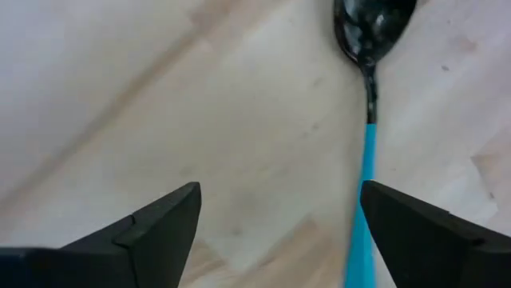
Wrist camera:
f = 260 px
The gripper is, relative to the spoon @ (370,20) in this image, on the left.
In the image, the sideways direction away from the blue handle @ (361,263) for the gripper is left.
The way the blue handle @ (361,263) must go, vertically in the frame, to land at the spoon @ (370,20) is up.
